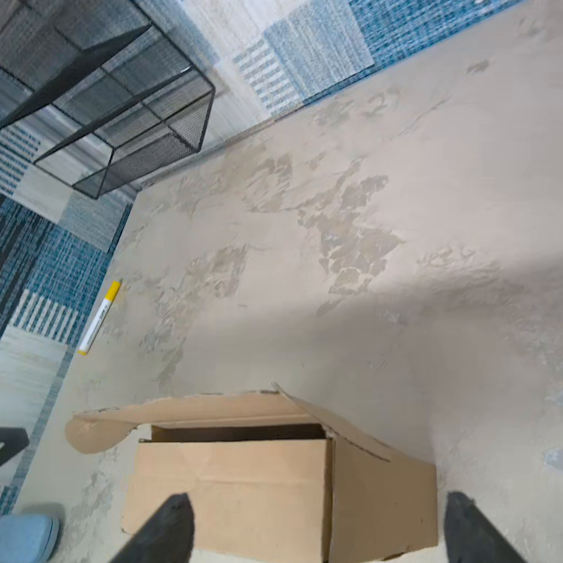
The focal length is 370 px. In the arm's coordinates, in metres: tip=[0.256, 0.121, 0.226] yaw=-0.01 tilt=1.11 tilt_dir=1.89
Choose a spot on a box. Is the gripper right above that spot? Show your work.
Box: at (304, 495)
Where the gripper would land: (489, 541)
Gap right in the picture ≈ -0.047 m
Gap up in the picture ≈ 0.015 m
Picture right, in the arm's axes = (cos(yaw), sin(yaw)) = (cos(-0.01), sin(-0.01)) = (1.000, -0.010)
Picture up, in the arm's axes = (-sin(yaw), cos(yaw)) = (0.010, 1.000)
Move = gap right * picture right + gap up * picture up = -0.047 * (1.000, -0.010) + 0.015 * (0.010, 1.000) = (-0.047, 0.015) m
Goal = tip + move = (0.256, 0.121) + (-0.047, 0.015) = (0.209, 0.136) m
Distance to move = sqrt((-0.047)^2 + 0.015^2) = 0.049 m
Lined up (within 0.02 m)? 0.049 >= 0.02, so no
